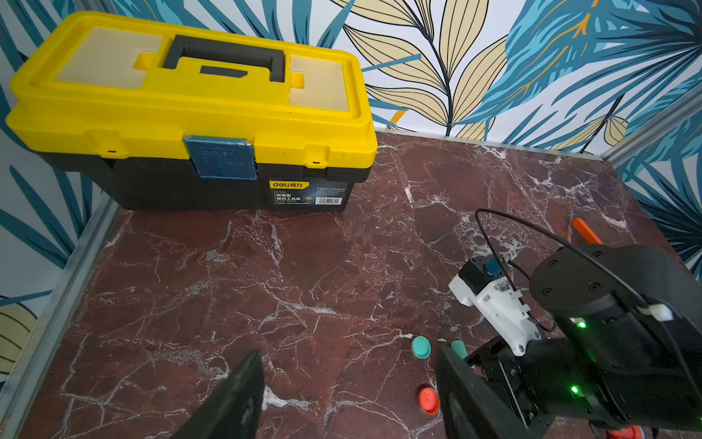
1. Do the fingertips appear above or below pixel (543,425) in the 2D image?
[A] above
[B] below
[A]
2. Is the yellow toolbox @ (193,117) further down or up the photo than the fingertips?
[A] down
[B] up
[B]
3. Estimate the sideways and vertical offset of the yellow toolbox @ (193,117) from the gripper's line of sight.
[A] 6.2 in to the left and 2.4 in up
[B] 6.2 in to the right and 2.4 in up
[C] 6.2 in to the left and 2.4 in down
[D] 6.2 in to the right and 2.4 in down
[A]
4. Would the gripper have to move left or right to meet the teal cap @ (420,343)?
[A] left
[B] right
[B]
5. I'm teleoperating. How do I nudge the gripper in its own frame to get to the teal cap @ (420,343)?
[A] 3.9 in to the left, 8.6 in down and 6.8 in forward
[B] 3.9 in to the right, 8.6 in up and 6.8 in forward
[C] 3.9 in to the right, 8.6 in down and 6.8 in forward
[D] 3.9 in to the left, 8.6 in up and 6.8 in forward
[C]
